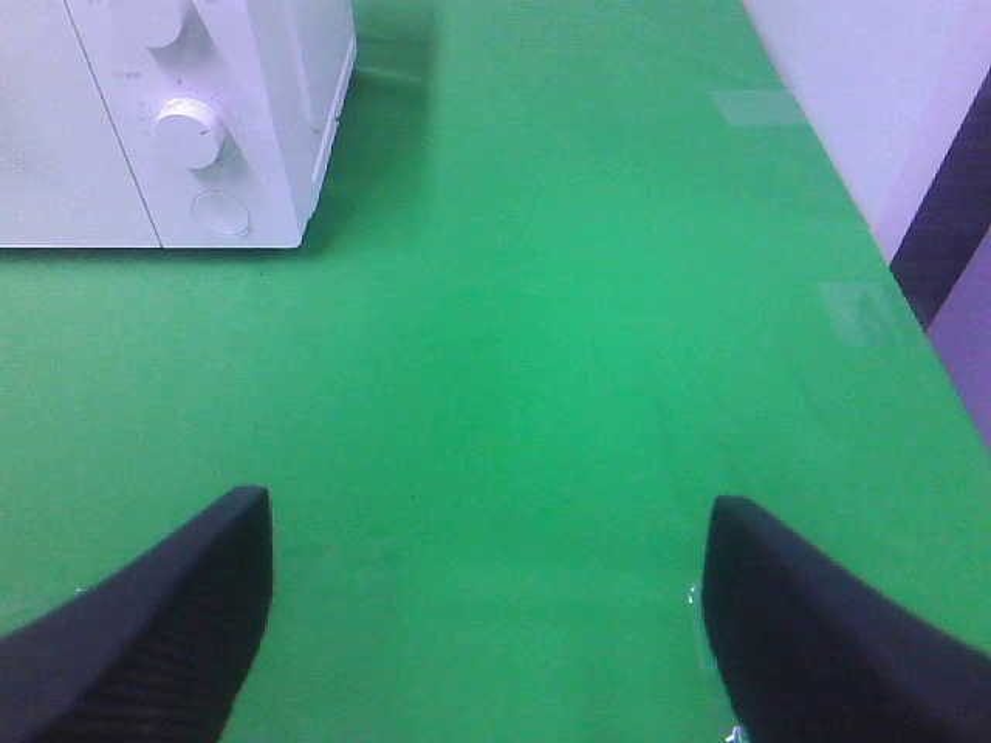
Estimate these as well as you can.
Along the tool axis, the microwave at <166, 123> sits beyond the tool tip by 344 mm.
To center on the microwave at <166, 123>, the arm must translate left.
